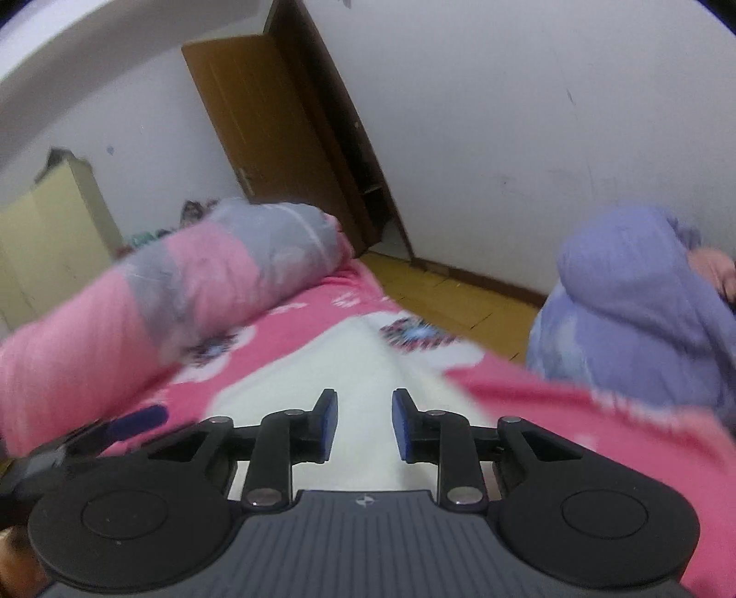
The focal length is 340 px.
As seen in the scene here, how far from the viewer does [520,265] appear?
1.206 meters

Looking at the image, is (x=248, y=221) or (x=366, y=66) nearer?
(x=248, y=221)

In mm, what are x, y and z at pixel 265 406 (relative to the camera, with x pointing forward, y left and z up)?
(268, 82, -74)

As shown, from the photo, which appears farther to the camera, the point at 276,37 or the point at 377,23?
the point at 276,37

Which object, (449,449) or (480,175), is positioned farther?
(480,175)

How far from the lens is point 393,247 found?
240.3 cm

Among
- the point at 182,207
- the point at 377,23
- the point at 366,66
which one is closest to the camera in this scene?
the point at 377,23

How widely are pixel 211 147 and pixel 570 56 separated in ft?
7.422

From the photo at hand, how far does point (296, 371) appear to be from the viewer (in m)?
0.295

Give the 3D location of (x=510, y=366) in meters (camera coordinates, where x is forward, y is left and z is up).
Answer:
(0.367, -0.165, -0.057)

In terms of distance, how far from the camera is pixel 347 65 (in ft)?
4.601

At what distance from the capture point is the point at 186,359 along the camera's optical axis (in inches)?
29.87

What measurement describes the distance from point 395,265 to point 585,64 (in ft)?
5.565

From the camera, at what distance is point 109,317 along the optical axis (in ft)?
1.977

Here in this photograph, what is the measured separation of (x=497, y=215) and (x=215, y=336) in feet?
3.360

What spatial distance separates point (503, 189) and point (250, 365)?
977mm

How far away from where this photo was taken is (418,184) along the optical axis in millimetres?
1531

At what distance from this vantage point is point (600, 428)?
0.223 meters

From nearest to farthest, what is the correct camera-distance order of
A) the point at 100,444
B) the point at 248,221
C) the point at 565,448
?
the point at 565,448 < the point at 100,444 < the point at 248,221

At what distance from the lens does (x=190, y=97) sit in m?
1.874

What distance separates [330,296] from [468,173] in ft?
2.641

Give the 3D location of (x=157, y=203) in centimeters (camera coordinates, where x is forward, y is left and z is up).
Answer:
(203.7, 148.8, 80.6)

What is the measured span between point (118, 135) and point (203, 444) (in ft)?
9.131
